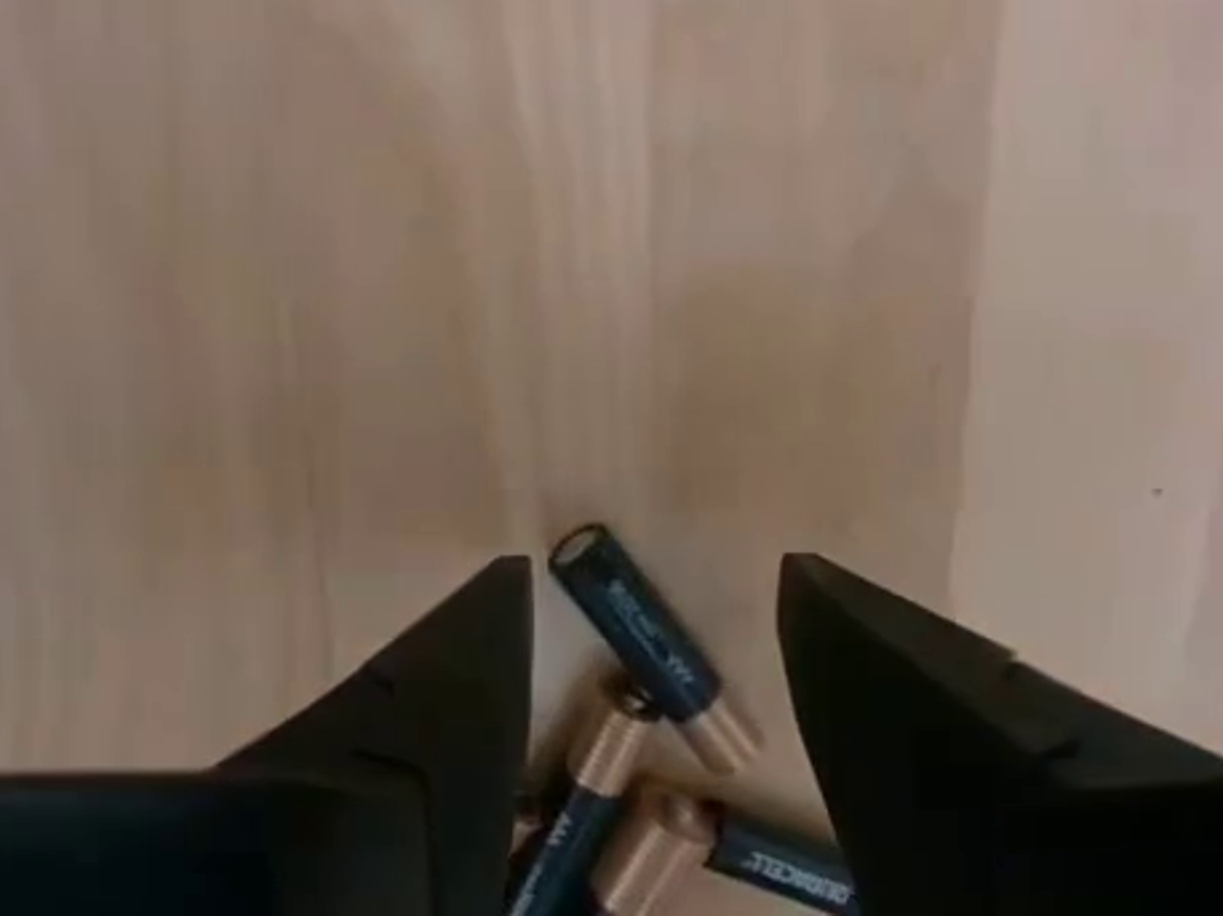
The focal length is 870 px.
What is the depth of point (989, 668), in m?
0.075
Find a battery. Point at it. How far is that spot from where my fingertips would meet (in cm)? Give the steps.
Where the fingertips would meet: at (659, 589), depth ≈ 10.9 cm
Battery: at (596, 570), depth ≈ 11.8 cm
Ahead = object depth − fingertip depth = 11.8 − 10.9 = 0.9 cm
Right of the fingertips ≈ -0.8 cm
Down from the fingertips ≈ -0.1 cm
Distance = √(ahead² + right² + down²) = √(0.9² + (-0.8)² + (-0.1)²) = 1.2 cm
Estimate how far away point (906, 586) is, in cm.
13.2
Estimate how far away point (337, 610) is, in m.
0.119
